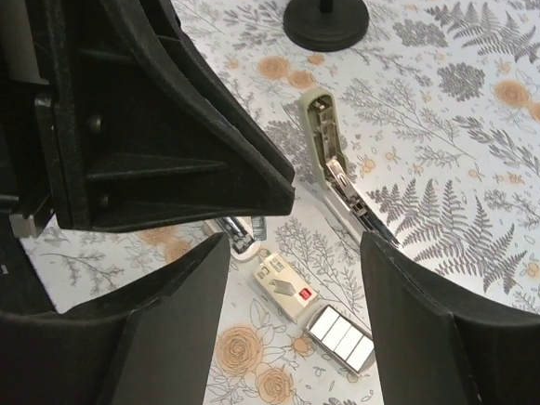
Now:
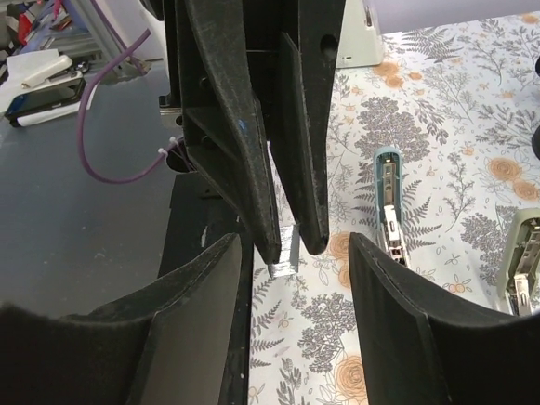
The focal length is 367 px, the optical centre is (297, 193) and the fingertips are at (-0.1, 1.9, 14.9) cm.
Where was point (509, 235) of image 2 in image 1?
[304, 127]
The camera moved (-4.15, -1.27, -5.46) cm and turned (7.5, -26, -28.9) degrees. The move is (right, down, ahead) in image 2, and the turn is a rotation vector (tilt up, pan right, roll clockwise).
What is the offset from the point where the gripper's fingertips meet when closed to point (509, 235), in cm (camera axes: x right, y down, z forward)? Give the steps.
Match in image 1: (304, 127)
Lens distortion: small
With the camera's turn undone = (304, 127) rotated by (-7.5, 26, 28.9) degrees = (500, 227)
Parallax in x = 500 − 509 = -9 px, too small to triangulate
Depth by eye ≈ 33.3 cm
Right of the camera ≈ 19.5 cm
Down from the camera ≈ 3.9 cm
From the fingertips = (right, down, depth) − fingertips = (19.5, 3.9, 33.3) − (-0.1, 1.9, 14.9) = (19.6, 2.0, 18.4) cm
Would the fingertips close on that exact spot? no
